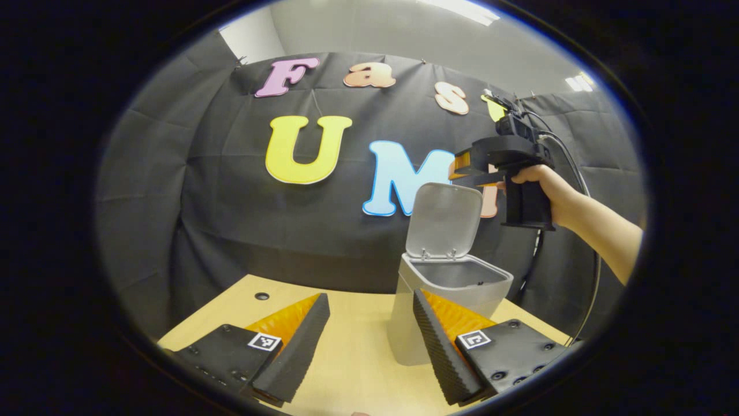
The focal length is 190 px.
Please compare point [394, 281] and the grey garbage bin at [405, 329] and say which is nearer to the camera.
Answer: The grey garbage bin at [405, 329] is closer.
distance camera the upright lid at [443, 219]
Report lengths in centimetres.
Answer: Somewhere near 46.1 centimetres.
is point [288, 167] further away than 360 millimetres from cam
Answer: Yes
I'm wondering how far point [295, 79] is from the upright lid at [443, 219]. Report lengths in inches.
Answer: About 39.2 inches apart.
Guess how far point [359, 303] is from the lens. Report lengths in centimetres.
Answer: Its depth is about 66.1 centimetres.
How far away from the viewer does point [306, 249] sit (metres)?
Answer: Estimated at 0.716 metres.
